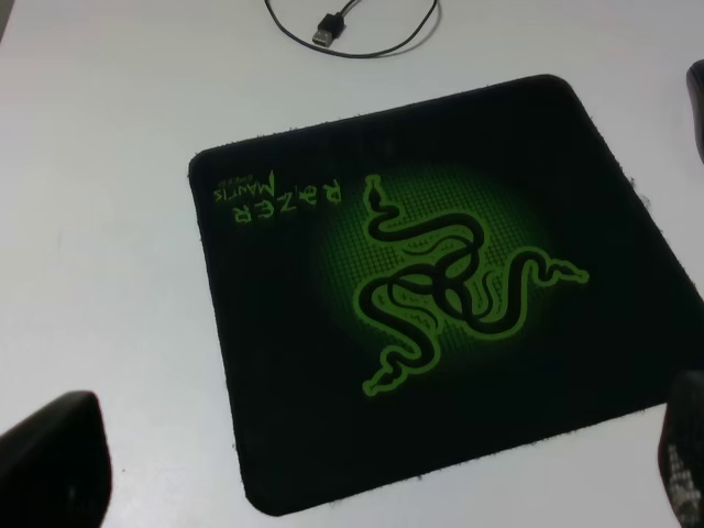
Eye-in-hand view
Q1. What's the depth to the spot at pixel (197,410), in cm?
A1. 36.8

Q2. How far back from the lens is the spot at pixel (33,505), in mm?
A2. 85

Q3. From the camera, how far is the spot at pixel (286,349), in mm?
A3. 382

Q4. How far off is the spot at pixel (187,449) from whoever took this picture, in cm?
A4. 35.5

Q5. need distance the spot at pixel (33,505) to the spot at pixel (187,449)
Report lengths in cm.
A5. 28.2

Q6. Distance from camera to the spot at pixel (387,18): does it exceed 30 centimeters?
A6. Yes

